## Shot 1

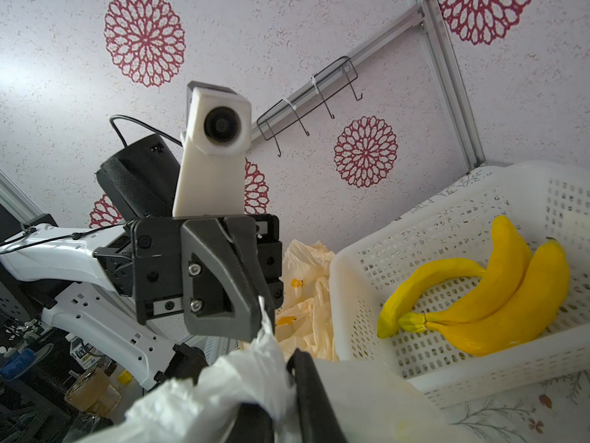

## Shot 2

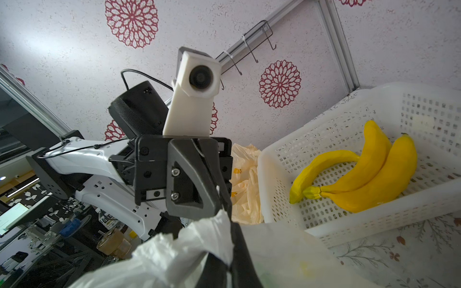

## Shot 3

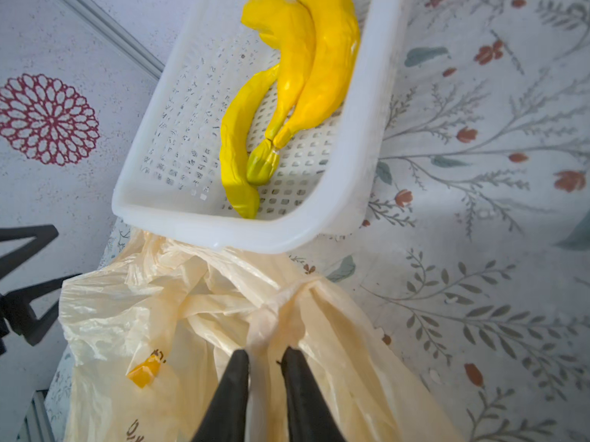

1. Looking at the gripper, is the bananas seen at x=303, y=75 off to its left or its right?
Right
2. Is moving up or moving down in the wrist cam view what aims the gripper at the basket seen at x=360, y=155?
Up
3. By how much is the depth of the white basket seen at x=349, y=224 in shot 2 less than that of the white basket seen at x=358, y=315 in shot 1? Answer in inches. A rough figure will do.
7 inches
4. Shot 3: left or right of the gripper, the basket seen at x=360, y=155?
Right
